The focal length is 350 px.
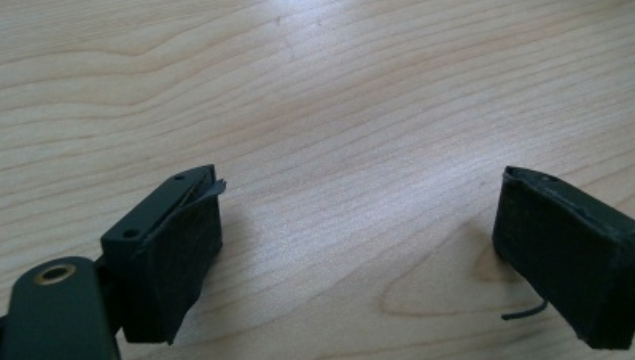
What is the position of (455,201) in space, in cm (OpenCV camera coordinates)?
(4.3, 0.7, 10.7)

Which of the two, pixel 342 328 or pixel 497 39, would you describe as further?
pixel 497 39

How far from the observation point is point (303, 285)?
97 mm

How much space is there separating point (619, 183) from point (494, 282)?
56 millimetres

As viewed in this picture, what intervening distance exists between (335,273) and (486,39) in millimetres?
112

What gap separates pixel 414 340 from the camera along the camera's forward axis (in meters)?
0.09

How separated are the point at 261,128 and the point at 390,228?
5.5cm

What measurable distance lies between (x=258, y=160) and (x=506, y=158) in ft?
0.27

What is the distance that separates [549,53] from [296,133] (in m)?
0.10

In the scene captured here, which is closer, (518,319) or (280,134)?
(518,319)

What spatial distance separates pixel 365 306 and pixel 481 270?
0.115 feet

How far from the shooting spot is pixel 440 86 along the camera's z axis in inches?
5.01

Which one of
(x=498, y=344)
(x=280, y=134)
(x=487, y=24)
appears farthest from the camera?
(x=487, y=24)

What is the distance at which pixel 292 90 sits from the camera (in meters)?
0.13

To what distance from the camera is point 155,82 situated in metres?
0.13

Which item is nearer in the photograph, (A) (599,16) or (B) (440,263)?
(B) (440,263)

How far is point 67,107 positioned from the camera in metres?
0.13

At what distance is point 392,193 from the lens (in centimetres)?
10.8

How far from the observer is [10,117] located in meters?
0.12

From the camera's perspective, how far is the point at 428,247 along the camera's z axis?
101 millimetres

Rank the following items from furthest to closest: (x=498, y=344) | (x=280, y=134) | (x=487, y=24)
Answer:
(x=487, y=24) > (x=280, y=134) > (x=498, y=344)

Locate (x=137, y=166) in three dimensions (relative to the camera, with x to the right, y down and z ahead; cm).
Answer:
(-5.9, -0.4, 11.4)

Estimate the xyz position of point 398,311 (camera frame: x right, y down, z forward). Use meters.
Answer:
(0.022, 0.036, 0.093)
